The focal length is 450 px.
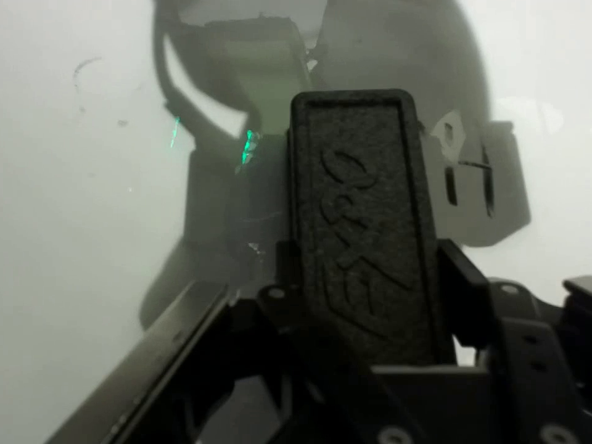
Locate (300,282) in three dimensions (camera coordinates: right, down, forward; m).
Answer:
(0.001, 0.018, 0.138)

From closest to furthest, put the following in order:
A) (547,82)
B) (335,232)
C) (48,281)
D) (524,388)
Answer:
(524,388), (335,232), (48,281), (547,82)

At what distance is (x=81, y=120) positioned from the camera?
0.210 meters

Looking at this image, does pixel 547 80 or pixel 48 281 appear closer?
pixel 48 281

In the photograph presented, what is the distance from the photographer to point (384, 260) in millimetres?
151

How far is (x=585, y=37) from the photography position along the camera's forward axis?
0.801ft

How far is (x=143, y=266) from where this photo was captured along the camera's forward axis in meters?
0.192

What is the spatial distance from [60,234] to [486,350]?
0.559 feet

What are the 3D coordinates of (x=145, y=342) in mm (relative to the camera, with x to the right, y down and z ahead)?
(-34, 27, 101)

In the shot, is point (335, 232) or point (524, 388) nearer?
point (524, 388)

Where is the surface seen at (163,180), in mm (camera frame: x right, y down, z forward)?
(-60, -19, 204)

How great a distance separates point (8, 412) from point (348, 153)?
163 mm

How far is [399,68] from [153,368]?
0.195m

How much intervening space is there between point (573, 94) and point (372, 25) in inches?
4.29

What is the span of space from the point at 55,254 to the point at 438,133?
18.3 cm

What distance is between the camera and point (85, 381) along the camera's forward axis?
17.7 cm

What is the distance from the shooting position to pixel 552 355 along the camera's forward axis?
0.093 metres

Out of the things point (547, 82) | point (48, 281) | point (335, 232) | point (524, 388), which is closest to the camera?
point (524, 388)

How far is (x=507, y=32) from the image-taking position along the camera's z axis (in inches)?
9.45

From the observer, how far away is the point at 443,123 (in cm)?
22.4

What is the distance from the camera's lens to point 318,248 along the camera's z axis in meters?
0.150

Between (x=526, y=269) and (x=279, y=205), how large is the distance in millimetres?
116

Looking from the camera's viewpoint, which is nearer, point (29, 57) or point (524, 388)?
point (524, 388)
